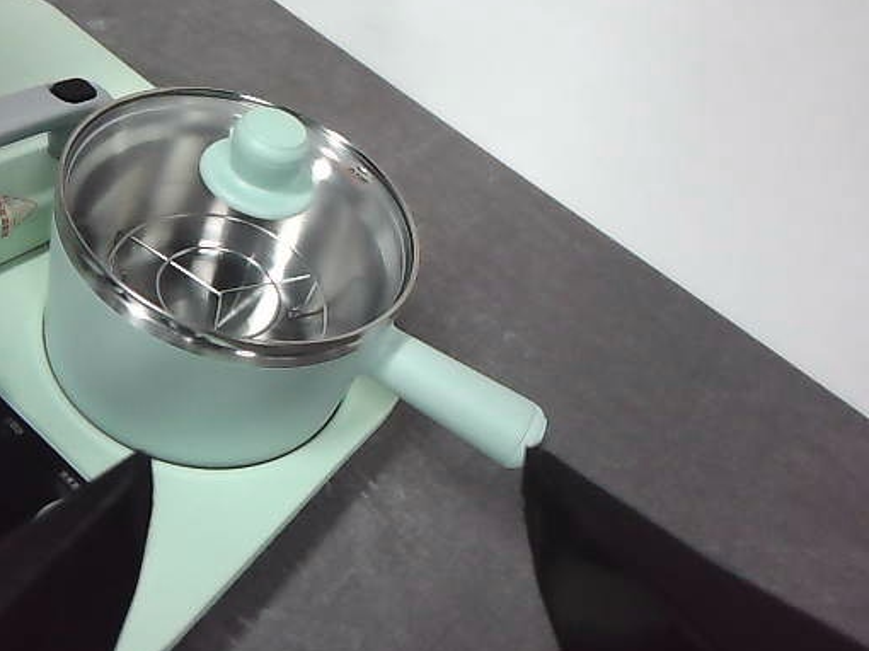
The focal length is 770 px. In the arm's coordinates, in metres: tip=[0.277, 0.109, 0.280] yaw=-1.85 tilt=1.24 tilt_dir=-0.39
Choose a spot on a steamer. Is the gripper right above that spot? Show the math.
Steamer: pixel (172, 385)
Going straight down, the gripper lands: below the picture
Gap right in the picture ≈ -0.024 m
Gap up in the picture ≈ 0.125 m
Picture right, in the arm's axes = (cos(yaw), sin(yaw)) = (cos(-1.85), sin(-1.85)) = (-0.276, -0.961)
Picture up, in the arm's axes = (-sin(yaw), cos(yaw)) = (0.961, -0.276)
Move = gap right * picture right + gap up * picture up = -0.024 * (-0.276, -0.961) + 0.125 * (0.961, -0.276) = (0.127, -0.011) m
New position = tip + move = (0.277, 0.109) + (0.127, -0.011) = (0.404, 0.098) m
Distance to move = sqrt(0.127^2 + (-0.011)^2) = 0.127 m
Lined up (within 0.02 m)? 0.127 >= 0.02, so no
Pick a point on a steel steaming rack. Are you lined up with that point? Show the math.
Steel steaming rack: pixel (225, 285)
Going straight down, the gripper lands: below the picture
Gap right in the picture ≈ -0.009 m
Gap up in the picture ≈ 0.216 m
Picture right, in the arm's axes = (cos(yaw), sin(yaw)) = (cos(-1.85), sin(-1.85)) = (-0.276, -0.961)
Picture up, in the arm's axes = (-sin(yaw), cos(yaw)) = (0.961, -0.276)
Move = gap right * picture right + gap up * picture up = -0.009 * (-0.276, -0.961) + 0.216 * (0.961, -0.276) = (0.210, -0.051) m
New position = tip + move = (0.277, 0.109) + (0.210, -0.051) = (0.487, 0.058) m
Distance to move = sqrt(0.210^2 + (-0.051)^2) = 0.216 m
Lined up (within 0.02 m)? 0.216 >= 0.02, so no
